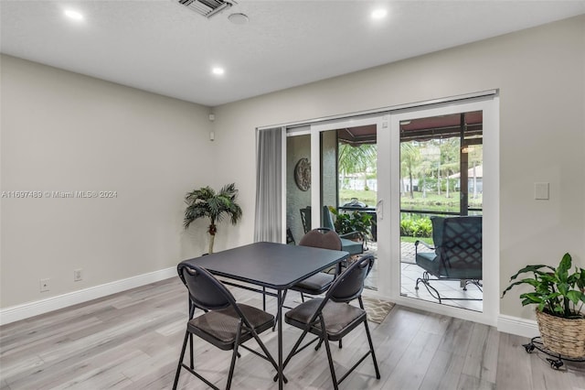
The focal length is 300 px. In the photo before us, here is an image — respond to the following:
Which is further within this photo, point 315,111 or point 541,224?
point 315,111

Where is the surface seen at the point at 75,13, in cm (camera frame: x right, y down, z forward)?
(-165, -138, 230)

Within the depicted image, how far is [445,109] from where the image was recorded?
3.06 metres

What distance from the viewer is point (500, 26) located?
2.52 m

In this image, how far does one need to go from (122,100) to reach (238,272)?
316 centimetres

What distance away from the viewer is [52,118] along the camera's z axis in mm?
3309

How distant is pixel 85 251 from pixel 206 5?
3.07 m

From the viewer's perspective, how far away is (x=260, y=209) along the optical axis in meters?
4.45

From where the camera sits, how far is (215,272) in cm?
202

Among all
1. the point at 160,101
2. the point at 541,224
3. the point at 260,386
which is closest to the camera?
the point at 260,386

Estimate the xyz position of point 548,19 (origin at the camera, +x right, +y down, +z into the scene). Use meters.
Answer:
(2.06, -1.41, 2.44)

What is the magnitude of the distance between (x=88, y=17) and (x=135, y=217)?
2.46 m

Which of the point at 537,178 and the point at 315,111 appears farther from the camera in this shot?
the point at 315,111

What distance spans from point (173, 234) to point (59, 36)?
2737 millimetres

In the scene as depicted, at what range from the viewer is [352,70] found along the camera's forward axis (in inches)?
136

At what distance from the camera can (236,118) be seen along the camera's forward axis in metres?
4.73

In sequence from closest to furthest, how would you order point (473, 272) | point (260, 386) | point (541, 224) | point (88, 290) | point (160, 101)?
1. point (260, 386)
2. point (541, 224)
3. point (473, 272)
4. point (88, 290)
5. point (160, 101)

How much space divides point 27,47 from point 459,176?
14.1 feet

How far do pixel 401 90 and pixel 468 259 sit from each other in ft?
6.08

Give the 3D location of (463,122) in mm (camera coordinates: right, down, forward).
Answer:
(1689, -716, 2992)

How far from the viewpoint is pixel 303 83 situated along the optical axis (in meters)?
3.90

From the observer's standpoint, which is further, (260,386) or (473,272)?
(473,272)

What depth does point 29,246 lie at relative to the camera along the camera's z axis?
317cm
